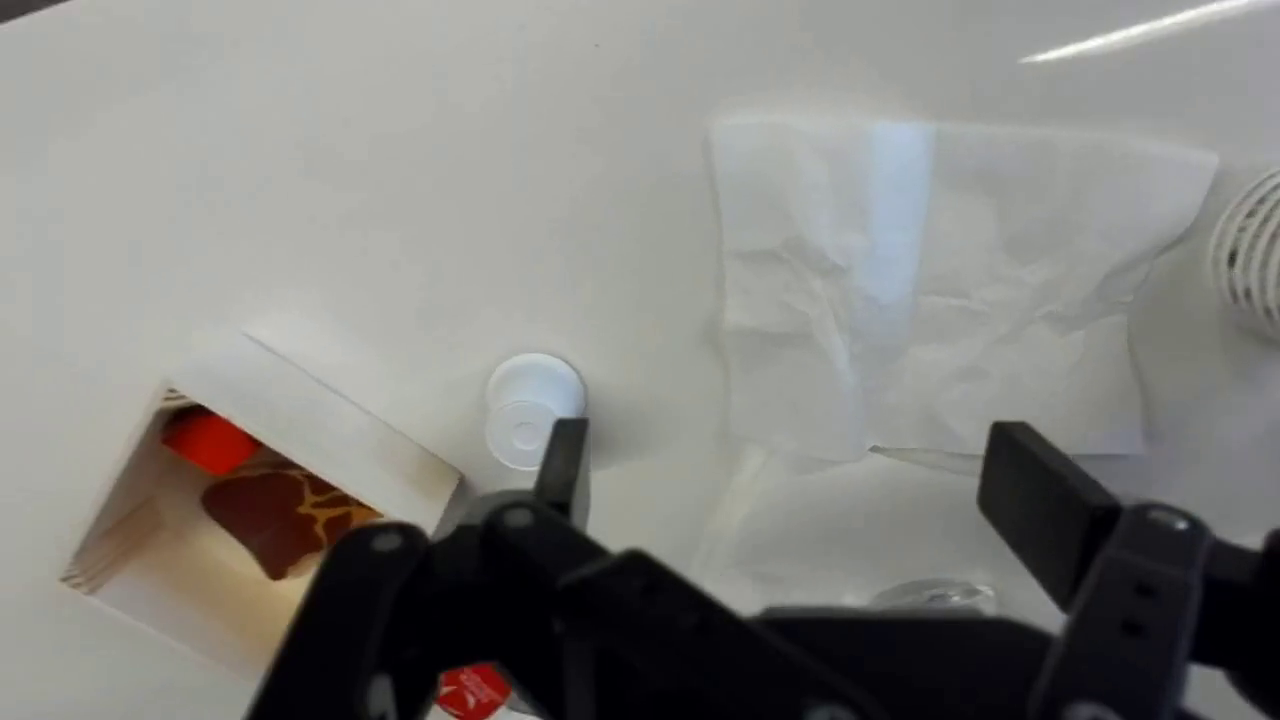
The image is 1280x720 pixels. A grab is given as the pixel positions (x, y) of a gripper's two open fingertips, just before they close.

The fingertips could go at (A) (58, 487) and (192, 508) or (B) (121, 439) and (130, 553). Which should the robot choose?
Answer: A

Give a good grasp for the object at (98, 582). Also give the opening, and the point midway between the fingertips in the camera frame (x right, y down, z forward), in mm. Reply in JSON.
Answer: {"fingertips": [[121, 414], [270, 492]], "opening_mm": 77, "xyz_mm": [-218, 44, 358]}

